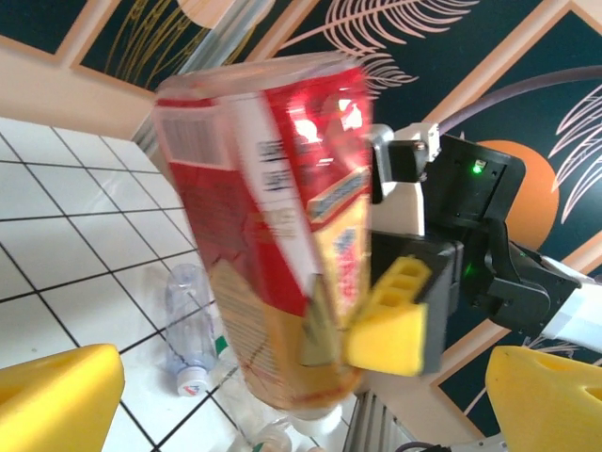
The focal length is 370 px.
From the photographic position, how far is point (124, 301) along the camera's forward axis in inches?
18.06

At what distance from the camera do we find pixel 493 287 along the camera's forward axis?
10.58 inches

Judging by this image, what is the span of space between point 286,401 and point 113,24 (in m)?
0.640

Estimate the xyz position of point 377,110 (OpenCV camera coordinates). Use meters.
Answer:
(0.149, -0.223, 0.707)

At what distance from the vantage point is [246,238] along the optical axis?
0.404 ft

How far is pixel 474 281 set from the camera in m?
0.286

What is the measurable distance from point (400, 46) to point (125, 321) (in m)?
0.641

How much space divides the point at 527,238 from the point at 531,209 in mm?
52

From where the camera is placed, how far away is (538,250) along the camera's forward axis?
657mm

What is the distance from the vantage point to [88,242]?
485 millimetres

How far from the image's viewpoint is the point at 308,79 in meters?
0.106

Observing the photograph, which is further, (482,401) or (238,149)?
(482,401)

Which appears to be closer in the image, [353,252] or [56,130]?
[353,252]

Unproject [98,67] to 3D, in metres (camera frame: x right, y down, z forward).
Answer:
(-0.336, -0.269, 0.616)

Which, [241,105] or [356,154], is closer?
[241,105]

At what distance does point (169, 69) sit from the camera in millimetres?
743

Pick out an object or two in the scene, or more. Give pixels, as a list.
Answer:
- clear bottle (189, 325)
